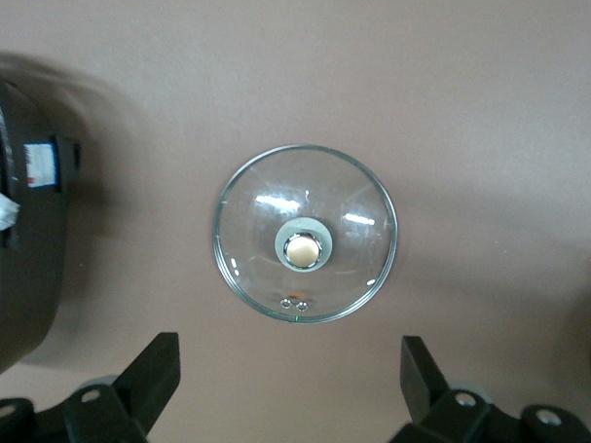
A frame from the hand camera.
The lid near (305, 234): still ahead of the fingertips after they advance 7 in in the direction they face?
yes
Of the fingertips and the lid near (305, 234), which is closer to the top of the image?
the lid near (305, 234)
